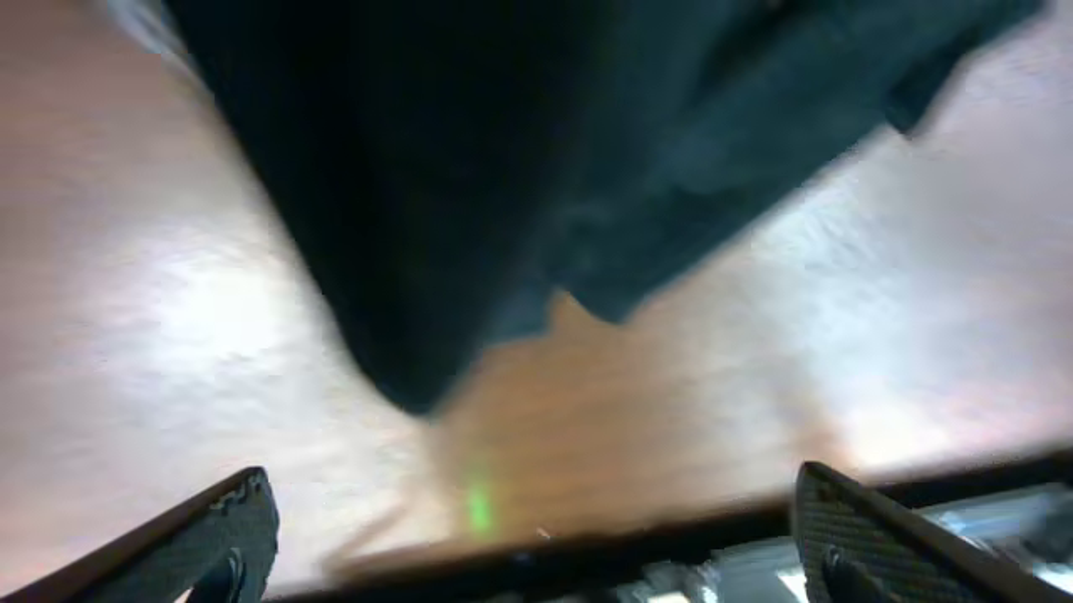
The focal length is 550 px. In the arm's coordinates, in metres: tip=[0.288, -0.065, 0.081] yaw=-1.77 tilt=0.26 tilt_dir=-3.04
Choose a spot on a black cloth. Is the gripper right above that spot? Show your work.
Black cloth: at (502, 151)
Spot straight below the gripper: (514, 219)
Gap right in the picture ≈ -0.004 m
Gap up in the picture ≈ 0.023 m
Picture right, in the arm's axes = (cos(yaw), sin(yaw)) = (cos(-1.77), sin(-1.77)) = (-0.198, -0.980)
Picture up, in the arm's axes = (-sin(yaw), cos(yaw)) = (0.980, -0.198)
Move = gap right × picture right + gap up × picture up = -0.004 × (-0.198, -0.980) + 0.023 × (0.980, -0.198) = (0.023, -0.001) m
Goal = tip + move = (0.288, -0.065) + (0.023, -0.001) = (0.311, -0.066) m
Distance to move = √(0.023² + (-0.001)²) = 0.023 m
Lined up (within 0.02 m)? 0.023 ≥ 0.02, so no
